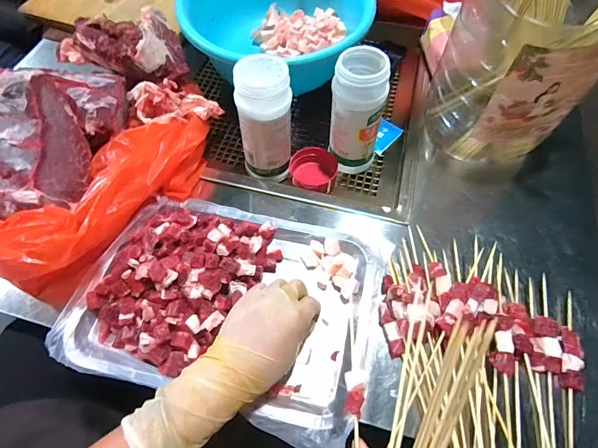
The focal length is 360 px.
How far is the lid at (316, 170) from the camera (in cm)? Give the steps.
Endpoints: (289, 169), (337, 169)
True size: about 6.7 cm
Apparent size = 337 - 289 = 48 px
Distance = focal length * true size / apparent size = 360 * 6.7 / 48 = 50.2 cm
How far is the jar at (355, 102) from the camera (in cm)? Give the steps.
Endpoints: (362, 45), (355, 174)
True size: about 16.2 cm
Apparent size = sqrt((362 - 355)^2 + (174 - 45)^2) = 129 px
Distance = focal length * true size / apparent size = 360 * 16.2 / 129 = 45.2 cm
